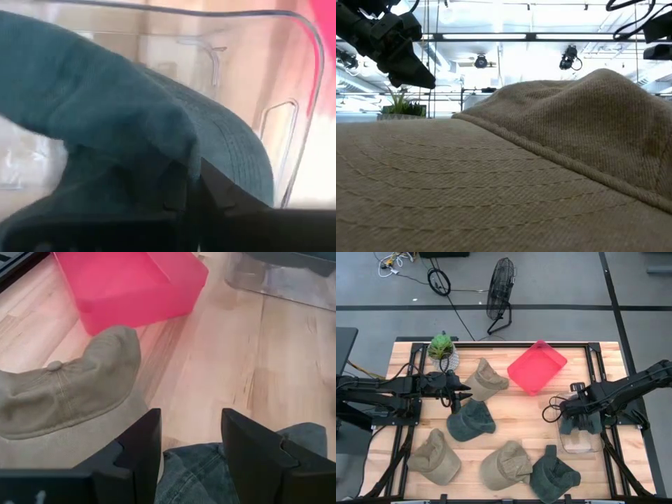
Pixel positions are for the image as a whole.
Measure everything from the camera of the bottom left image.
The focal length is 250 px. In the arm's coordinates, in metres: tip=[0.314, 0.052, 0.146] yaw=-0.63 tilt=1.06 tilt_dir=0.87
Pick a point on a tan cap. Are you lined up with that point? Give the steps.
Tan cap: at (51, 403)
Spot straight below the gripper: (166, 496)
Error right in the picture ≈ -0.096 m
Error up in the picture ≈ 0.056 m
Picture right, in the arm's axes = (cos(yaw), sin(yaw)) = (cos(-0.63), sin(-0.63)) = (0.808, -0.589)
Picture up, in the arm's axes = (-sin(yaw), cos(yaw)) = (0.589, 0.808)
Move = error right × picture right + error up × picture up = -0.096 × (0.808, -0.589) + 0.056 × (0.589, 0.808) = (-0.045, 0.102) m
Goal = tip + move = (0.314, 0.052) + (-0.045, 0.102) = (0.269, 0.154) m
Distance to move = √((-0.045)² + 0.102²) = 0.111 m
Lined up (within 0.02 m)? 0.111 ≥ 0.02, so no
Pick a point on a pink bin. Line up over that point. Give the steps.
Pink bin: at (125, 278)
Spot straight below the gripper: (166, 496)
Error right in the picture ≈ -0.072 m
Error up in the picture ≈ 0.356 m
Picture right, in the arm's axes = (cos(yaw), sin(yaw)) = (cos(-0.63), sin(-0.63)) = (0.808, -0.589)
Picture up, in the arm's axes = (-sin(yaw), cos(yaw)) = (0.589, 0.808)
Move = error right × picture right + error up × picture up = -0.072 × (0.808, -0.589) + 0.356 × (0.589, 0.808) = (0.152, 0.330) m
Goal = tip + move = (0.314, 0.052) + (0.152, 0.330) = (0.466, 0.382) m
Distance to move = √(0.152² + 0.330²) = 0.363 m
Lined up already (within 0.02 m)? 0.363 ≥ 0.02, so no
